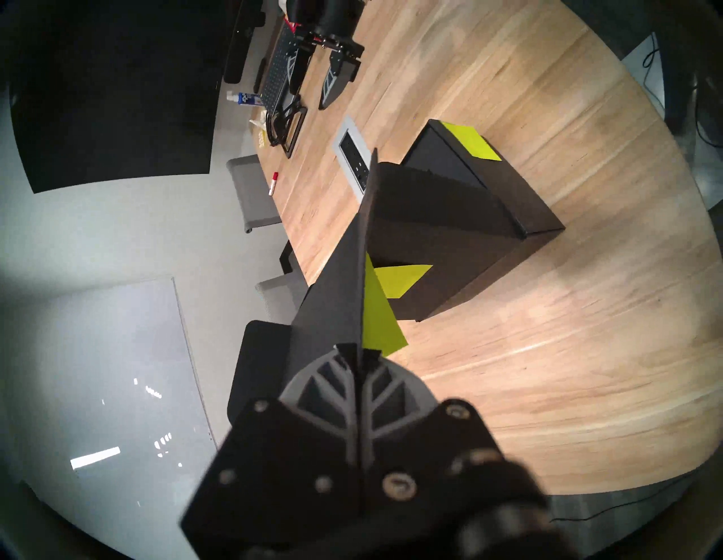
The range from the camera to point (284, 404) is 8.2 cm.
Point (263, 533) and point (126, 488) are 281.2 cm apart.
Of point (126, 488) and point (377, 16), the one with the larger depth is point (126, 488).
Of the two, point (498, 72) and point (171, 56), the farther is point (171, 56).
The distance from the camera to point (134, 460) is 169.1 cm.
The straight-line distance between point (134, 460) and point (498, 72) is 294.6 cm.
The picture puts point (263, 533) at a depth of 4.2 cm.
